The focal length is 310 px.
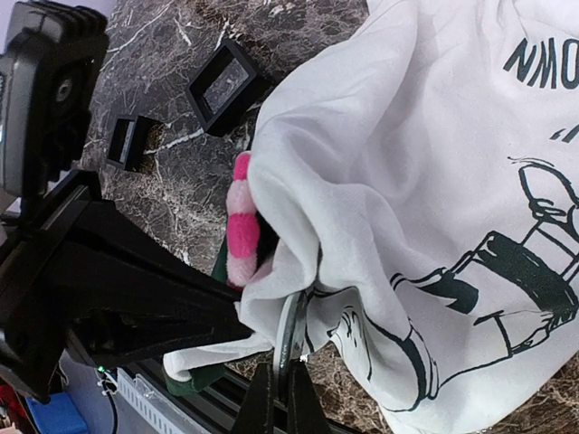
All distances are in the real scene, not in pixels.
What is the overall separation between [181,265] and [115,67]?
497 millimetres

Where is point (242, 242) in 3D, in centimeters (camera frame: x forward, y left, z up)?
(12.2, 1.5, -1.0)

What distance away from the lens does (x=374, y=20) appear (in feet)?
0.530

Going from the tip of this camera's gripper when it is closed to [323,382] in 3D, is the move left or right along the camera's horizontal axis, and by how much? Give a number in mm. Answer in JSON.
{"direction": "right", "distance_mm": 30}

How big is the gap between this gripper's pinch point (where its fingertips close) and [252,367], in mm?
160

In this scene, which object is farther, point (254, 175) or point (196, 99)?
point (196, 99)

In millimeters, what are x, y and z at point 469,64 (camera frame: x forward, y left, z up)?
(139, -107, 87)

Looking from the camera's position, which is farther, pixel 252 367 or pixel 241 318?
pixel 252 367

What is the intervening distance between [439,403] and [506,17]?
0.728ft

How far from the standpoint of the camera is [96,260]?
0.319 ft

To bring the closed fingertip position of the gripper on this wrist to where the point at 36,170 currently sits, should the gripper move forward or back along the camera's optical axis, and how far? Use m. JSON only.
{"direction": "back", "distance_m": 0.022}

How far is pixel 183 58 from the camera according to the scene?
12.58 inches

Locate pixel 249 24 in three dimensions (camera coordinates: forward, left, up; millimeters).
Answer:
(264, 32, 190)

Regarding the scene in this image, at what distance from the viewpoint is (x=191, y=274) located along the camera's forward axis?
116 mm

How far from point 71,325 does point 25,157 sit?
6.8 centimetres

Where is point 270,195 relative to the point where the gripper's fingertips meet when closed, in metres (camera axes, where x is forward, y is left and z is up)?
(0.002, 0.004, 0.059)

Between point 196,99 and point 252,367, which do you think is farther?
point 196,99

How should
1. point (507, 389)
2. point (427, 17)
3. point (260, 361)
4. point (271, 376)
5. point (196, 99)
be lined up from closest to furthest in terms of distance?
point (271, 376), point (507, 389), point (427, 17), point (260, 361), point (196, 99)

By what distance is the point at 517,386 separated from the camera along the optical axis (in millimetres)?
109

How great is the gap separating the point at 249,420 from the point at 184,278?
0.065 m

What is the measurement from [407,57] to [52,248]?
18.7 centimetres

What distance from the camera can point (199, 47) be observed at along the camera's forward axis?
30.4cm

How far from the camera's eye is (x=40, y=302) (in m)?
0.081

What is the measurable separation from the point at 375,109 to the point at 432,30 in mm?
94

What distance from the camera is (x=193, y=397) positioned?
0.272m

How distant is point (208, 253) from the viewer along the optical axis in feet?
0.881

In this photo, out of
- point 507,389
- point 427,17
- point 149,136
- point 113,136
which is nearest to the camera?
point 507,389
